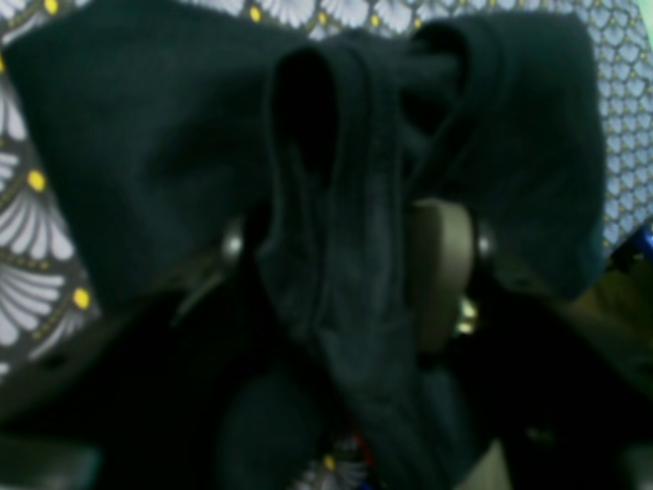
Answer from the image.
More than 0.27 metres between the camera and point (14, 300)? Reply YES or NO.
NO
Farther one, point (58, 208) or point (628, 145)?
point (628, 145)
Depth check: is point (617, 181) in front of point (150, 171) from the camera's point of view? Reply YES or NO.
NO
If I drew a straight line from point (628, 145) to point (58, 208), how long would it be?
approximately 0.479 metres
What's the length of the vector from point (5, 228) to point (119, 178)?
approximately 0.037 metres
